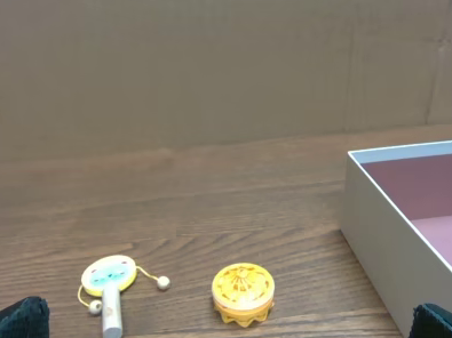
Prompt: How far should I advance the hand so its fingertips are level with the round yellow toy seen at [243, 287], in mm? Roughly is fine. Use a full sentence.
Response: Measured along the approach axis, the fingertips are short of the round yellow toy seen at [243, 287] by 166 millimeters.

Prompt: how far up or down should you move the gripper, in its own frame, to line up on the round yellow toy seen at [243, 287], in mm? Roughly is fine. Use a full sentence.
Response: The up/down move of the end effector in its own frame that lines it up with the round yellow toy seen at [243, 287] is 137 millimeters down.

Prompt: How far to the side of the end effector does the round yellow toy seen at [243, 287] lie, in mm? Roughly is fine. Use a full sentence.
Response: The TCP must translate sideways to align with the round yellow toy seen at [243, 287], by 10 millimeters right.

